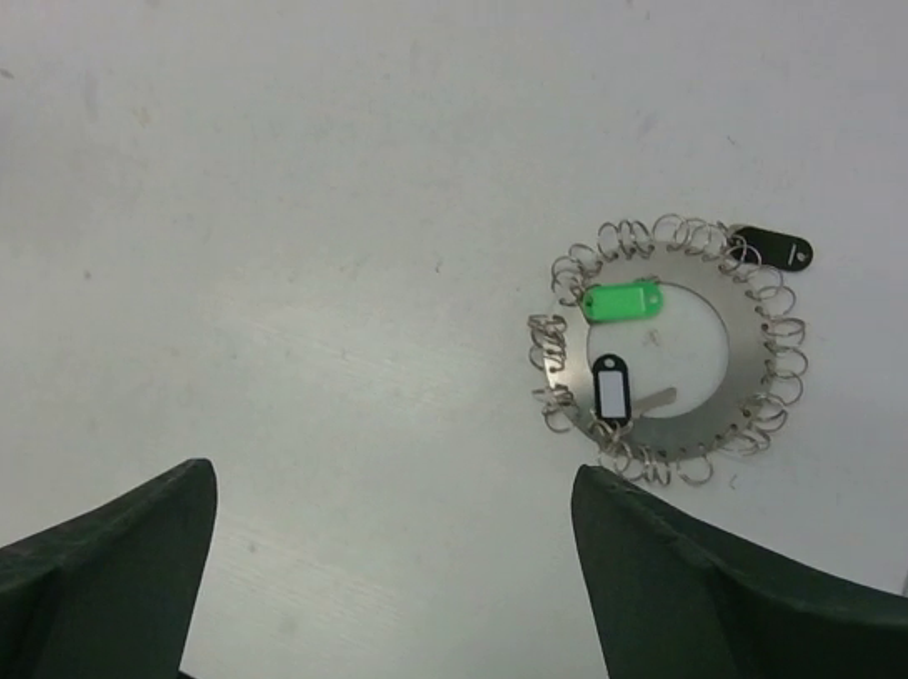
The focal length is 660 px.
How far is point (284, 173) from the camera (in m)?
0.461
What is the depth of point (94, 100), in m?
0.490
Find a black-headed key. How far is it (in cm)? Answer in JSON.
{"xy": [612, 390], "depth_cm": 40.9}
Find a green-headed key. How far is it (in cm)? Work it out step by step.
Location: (622, 302)
Opposite edges: (582, 306), (661, 298)
Size in pixels = √((661 - 582)² + (306 - 298)²) = 79 px
Real size ≈ 4.9 cm
Depth = focal length · real size / size in pixels = 660 · 4.9 / 79 = 40.9 cm
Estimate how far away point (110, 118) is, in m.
0.487
